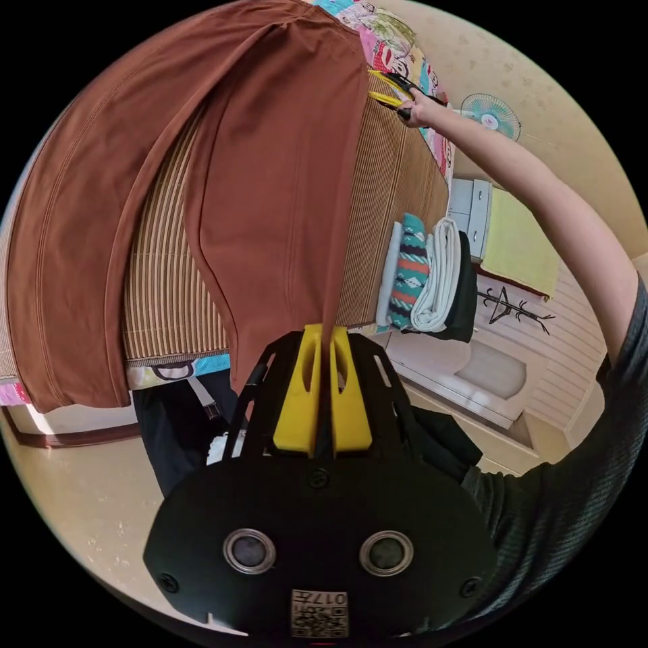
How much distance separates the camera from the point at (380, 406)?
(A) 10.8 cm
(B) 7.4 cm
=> B
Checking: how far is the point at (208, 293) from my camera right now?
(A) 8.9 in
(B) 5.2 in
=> A
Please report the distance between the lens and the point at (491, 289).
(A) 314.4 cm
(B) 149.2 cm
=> B
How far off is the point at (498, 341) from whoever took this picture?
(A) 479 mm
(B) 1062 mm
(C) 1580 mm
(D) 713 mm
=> C
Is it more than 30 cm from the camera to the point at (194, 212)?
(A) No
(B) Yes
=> A
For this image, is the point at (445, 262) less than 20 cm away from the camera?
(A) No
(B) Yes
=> A
